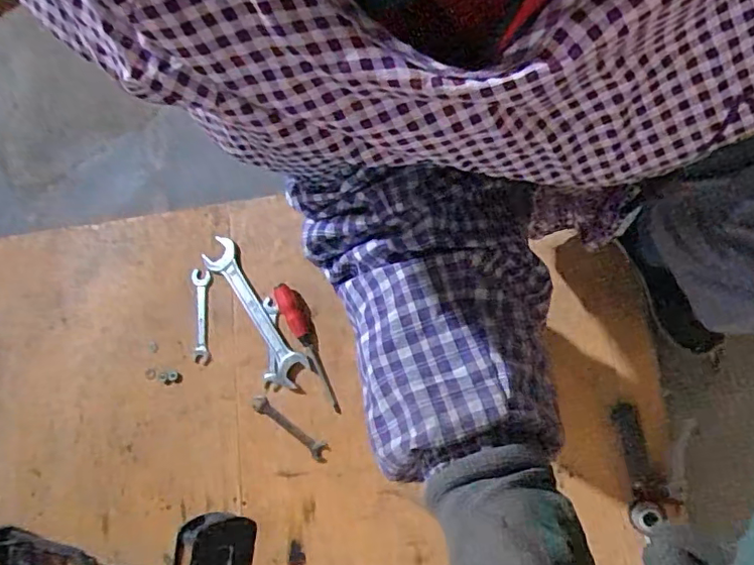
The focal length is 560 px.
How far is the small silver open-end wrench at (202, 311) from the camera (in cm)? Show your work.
Opposite edges: (201, 269), (201, 364)
Real size parallel to the image plane ≈ 15.9 cm
Size in the image = 364 - 269 = 95 px
Depth = focal length * real size / size in the image = 560 * 15.9 / 95 = 93.7 cm
